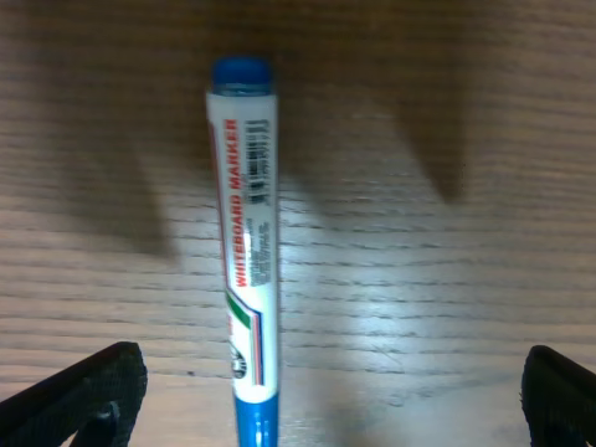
In gripper coordinates, the vertical delta from the gripper's pointing axis to the marker seen at column 241, row 97 is 0.058 metres up.
Seen from the wrist camera, the marker seen at column 241, row 97 is offset from the fingertips by 0.018 metres left.
Looking down the gripper's axis, the fingertips are behind the marker seen at column 241, row 97 by 0.020 metres.
